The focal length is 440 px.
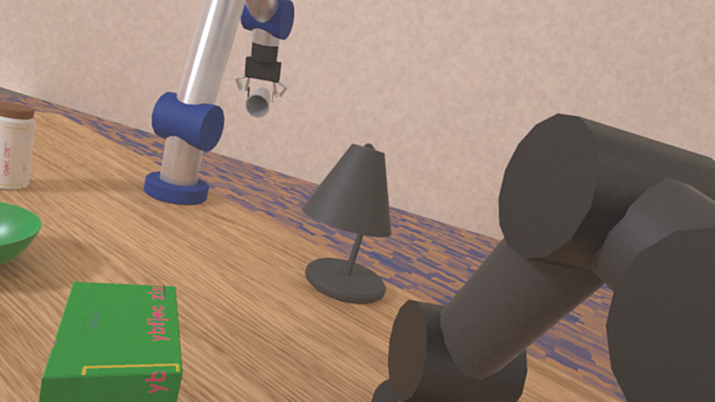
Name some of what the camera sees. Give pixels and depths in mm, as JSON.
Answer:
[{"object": "cup", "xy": [258, 103], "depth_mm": 1305}]

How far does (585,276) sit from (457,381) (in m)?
0.160

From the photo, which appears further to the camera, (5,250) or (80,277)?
(80,277)

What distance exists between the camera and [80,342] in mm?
237

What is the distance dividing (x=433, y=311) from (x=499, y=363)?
72mm

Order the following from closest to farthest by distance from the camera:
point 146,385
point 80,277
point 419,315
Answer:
point 146,385, point 419,315, point 80,277

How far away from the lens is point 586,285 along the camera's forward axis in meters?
0.294

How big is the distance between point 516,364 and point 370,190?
225 millimetres

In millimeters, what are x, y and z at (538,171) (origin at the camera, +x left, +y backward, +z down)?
(-117, -285, -19)

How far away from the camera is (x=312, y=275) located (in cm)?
73.3

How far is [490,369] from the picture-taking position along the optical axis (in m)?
0.379

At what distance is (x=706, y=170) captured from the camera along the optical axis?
0.857ft

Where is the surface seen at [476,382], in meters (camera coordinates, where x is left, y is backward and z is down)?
(-0.106, -0.392, 0.162)

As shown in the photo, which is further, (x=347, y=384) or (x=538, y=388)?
(x=538, y=388)

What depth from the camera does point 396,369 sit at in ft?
1.426

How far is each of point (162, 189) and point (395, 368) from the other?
66.8cm

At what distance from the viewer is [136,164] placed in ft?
3.635

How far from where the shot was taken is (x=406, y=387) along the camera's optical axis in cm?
40.3
